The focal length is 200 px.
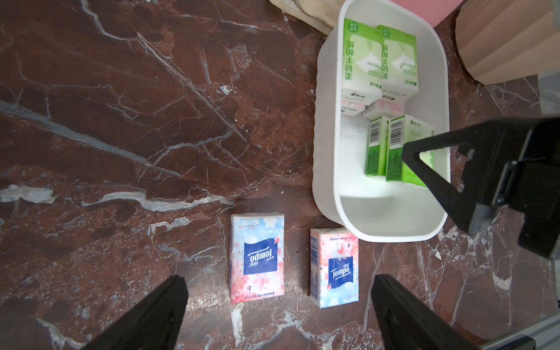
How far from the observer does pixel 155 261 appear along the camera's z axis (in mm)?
181

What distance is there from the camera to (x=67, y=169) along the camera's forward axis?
0.164 m

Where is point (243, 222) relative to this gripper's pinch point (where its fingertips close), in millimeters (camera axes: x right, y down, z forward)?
(-33, -8, 89)

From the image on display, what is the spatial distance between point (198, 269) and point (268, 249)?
72mm

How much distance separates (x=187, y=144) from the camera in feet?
0.646

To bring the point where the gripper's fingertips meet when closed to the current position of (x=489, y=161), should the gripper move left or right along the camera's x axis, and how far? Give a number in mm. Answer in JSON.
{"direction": "right", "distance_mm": 125}

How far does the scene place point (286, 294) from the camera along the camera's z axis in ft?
0.729

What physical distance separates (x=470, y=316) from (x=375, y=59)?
426 millimetres

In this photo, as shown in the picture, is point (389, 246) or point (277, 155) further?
point (389, 246)

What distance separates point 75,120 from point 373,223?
1.062 ft

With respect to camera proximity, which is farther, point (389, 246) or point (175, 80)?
point (389, 246)

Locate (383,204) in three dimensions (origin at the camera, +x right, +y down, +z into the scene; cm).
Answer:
(14.8, 4.0, 27.6)

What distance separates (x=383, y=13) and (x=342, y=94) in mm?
108

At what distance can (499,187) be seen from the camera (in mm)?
113

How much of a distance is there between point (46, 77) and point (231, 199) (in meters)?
0.180

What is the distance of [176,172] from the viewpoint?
0.192 m

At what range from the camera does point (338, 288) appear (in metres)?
0.214

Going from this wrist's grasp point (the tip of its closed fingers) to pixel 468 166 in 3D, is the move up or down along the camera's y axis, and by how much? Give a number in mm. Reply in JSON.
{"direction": "up", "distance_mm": 56}

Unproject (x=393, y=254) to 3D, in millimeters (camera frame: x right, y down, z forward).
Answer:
(164, 107, 280)

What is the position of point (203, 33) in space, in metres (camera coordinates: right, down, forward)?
(-0.080, -0.141, 0.209)

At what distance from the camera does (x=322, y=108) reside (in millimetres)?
216

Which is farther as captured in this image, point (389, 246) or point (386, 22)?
point (389, 246)

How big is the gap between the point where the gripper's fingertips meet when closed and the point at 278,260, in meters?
0.101

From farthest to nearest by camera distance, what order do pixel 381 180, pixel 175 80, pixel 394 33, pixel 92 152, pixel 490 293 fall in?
1. pixel 490 293
2. pixel 381 180
3. pixel 394 33
4. pixel 175 80
5. pixel 92 152

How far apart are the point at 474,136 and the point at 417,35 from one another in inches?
7.67

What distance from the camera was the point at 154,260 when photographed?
0.181m

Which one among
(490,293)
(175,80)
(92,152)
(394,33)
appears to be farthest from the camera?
(490,293)
